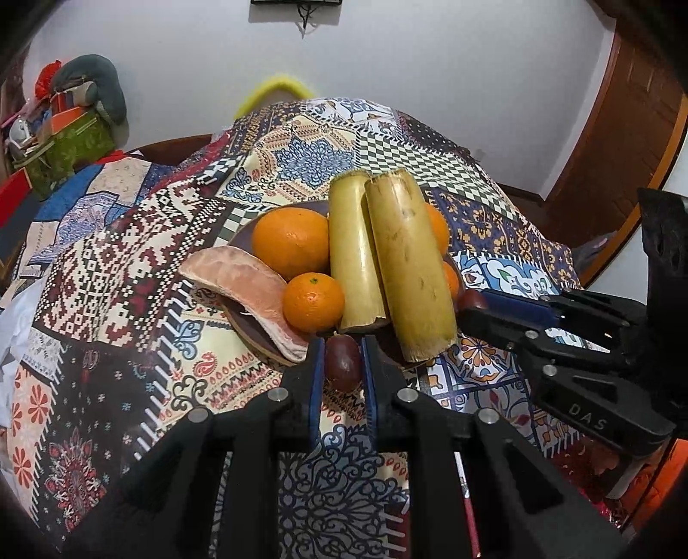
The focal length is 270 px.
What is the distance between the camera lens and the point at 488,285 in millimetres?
217

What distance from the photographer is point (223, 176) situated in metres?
0.27

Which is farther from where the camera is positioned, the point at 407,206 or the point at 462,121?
the point at 462,121

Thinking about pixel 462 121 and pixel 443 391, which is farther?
pixel 462 121

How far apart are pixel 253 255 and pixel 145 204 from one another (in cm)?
15.0

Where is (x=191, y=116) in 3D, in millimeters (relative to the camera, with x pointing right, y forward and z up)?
(-797, 1011, 831)

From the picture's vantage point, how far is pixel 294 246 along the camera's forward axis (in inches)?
6.78

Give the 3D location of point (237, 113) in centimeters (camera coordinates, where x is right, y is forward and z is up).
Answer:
(-54.9, 108.0, 83.3)

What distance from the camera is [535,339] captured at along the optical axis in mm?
101

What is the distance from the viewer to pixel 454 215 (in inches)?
11.08

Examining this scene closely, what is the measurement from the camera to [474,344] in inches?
7.13

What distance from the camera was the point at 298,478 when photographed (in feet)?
0.36

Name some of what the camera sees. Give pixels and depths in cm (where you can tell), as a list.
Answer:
- dark red grape (342,363): 11.0 cm
- wooden door (619,142)
- pink pomelo slice (244,283): 15.0 cm
- brown plate (254,331): 14.9 cm

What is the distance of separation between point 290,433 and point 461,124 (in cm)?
172.2

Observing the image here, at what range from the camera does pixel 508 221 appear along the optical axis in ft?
1.15

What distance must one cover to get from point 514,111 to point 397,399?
1.91 metres

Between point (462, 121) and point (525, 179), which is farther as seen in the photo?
point (525, 179)

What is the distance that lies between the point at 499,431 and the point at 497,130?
73.61 inches
